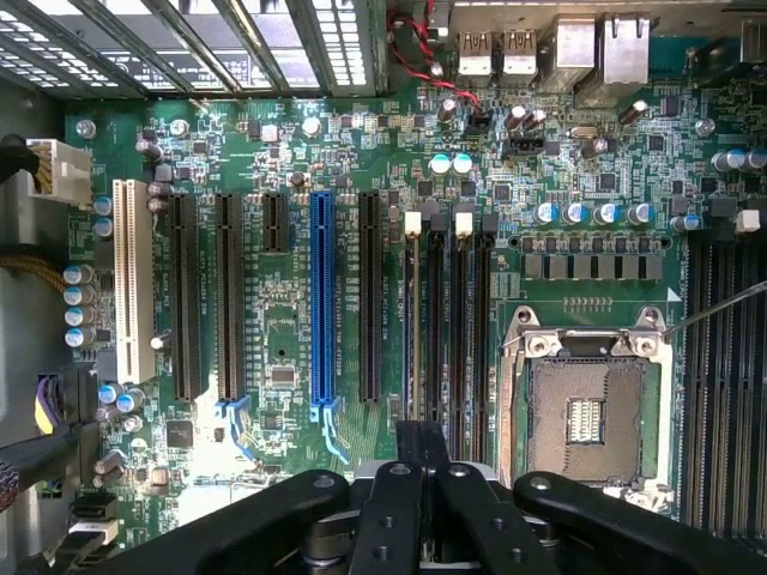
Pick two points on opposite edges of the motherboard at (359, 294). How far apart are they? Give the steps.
True size: about 26.6 cm
Edge pixels: (87, 309), (687, 276)
Apparent size = sqrt((687 - 87)^2 + (309 - 276)^2) = 601 px
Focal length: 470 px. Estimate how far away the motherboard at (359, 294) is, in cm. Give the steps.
Depth = focal length * true size / apparent size = 470 * 26.6 / 601 = 20.8 cm
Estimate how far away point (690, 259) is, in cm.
20.4
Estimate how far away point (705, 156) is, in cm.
20.3
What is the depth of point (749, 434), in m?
0.207
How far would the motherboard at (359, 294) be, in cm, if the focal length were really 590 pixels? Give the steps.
Depth = focal length * true size / apparent size = 590 * 26.6 / 601 = 26.1 cm
